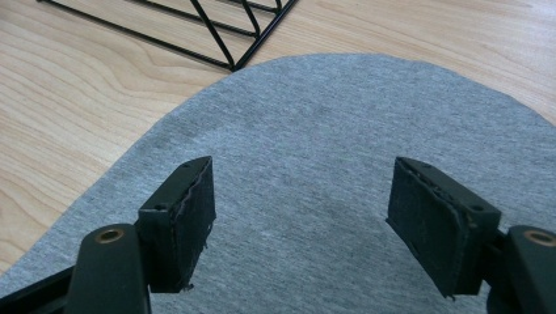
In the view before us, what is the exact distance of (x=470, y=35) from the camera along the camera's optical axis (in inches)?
7.54

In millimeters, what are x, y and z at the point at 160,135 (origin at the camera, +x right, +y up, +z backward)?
(-61, 11, -148)

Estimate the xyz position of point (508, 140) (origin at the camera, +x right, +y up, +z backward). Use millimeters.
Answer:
(116, 8, -142)

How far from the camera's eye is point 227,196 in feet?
0.446

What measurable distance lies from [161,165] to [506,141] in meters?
0.174

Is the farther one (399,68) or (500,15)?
(500,15)

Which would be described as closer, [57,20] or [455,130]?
[455,130]

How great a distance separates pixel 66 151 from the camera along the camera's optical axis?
0.515 feet

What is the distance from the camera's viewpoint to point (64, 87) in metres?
0.181

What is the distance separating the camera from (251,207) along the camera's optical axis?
0.133 m

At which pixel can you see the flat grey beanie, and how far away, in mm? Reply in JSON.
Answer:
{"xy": [315, 149], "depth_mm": 147}

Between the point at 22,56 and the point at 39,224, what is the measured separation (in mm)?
134

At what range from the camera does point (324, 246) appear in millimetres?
123

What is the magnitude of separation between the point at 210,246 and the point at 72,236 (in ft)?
0.206

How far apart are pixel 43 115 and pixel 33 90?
2.5cm

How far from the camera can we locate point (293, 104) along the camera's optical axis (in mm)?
160

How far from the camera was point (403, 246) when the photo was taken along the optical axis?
0.122m

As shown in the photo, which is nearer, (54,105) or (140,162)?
(140,162)
